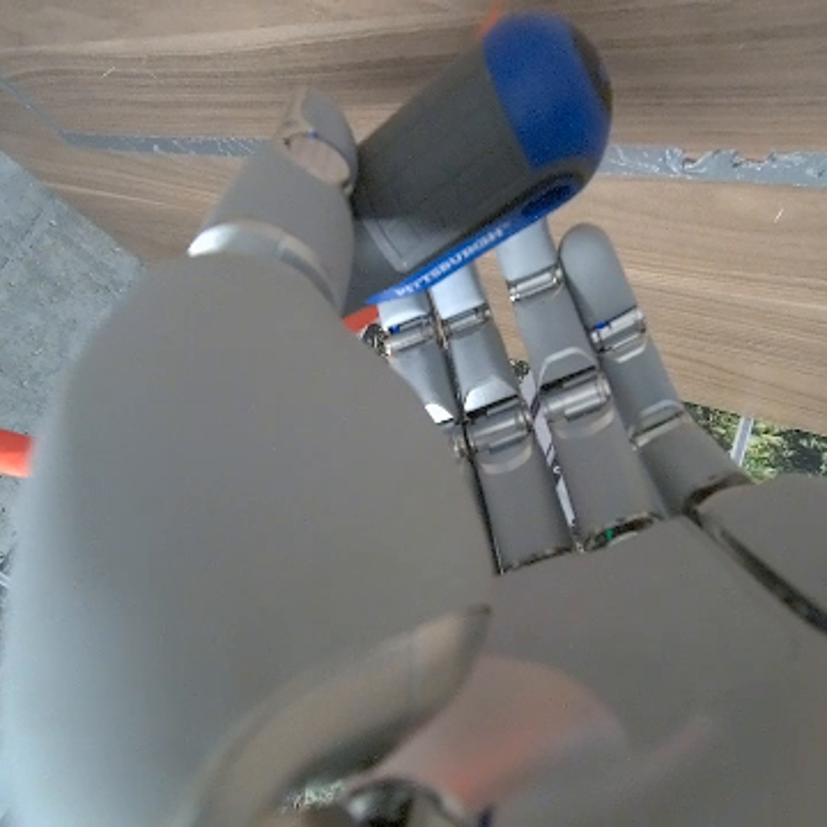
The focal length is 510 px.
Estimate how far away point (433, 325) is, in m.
0.143
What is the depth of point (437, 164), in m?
0.106
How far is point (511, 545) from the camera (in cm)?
11.5
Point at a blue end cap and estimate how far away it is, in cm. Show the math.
Pixel: (552, 83)
Endpoints: (506, 110), (602, 72)
Apparent span = √((602 - 506)² + (110 - 72)²) = 103 px
Physical span ≈ 2.1 cm
Depth = focal length × physical span / apparent span = 510 × 2.1 / 103 = 10.4 cm
